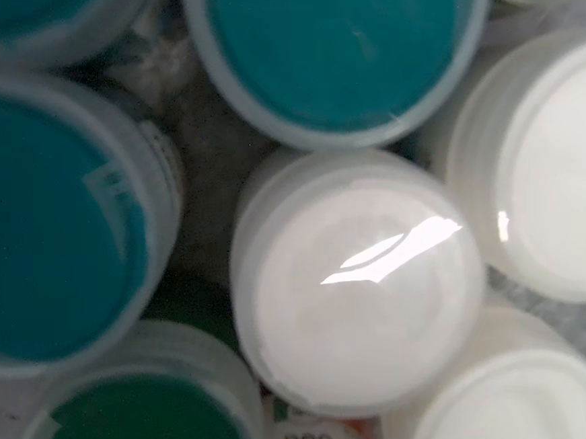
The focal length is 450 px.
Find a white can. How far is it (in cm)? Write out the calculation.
Pixel: (356, 267)
Edges: (355, 151), (360, 416)
Size in the image = √((360 - 355)² + (416 - 151)²) = 265 px
Actual size ≈ 3.4 cm
Distance = focal length × actual size / size in the image = 450 × 3.4 / 265 = 5.8 cm
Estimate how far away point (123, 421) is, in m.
0.056
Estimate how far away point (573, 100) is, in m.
0.054
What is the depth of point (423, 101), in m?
0.053
